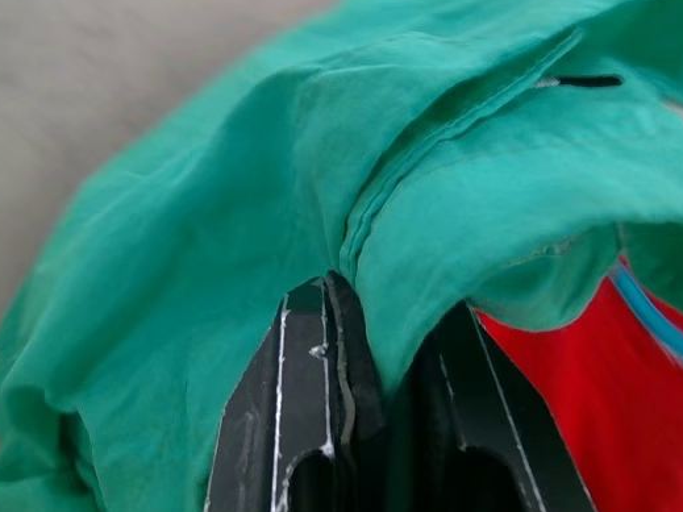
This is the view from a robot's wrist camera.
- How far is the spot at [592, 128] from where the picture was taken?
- The camera is separated from the spot at [592, 128] by 8.2 cm.
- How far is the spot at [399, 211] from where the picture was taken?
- The camera is separated from the spot at [399, 211] by 7.6 cm.
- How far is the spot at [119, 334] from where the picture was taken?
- The camera is separated from the spot at [119, 334] by 13.6 cm.
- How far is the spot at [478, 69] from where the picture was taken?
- The camera is separated from the spot at [478, 69] by 8.4 cm.
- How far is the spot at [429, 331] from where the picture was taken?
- The camera is separated from the spot at [429, 331] by 6.6 cm.
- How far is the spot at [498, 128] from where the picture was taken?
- The camera is separated from the spot at [498, 128] by 8.4 cm.
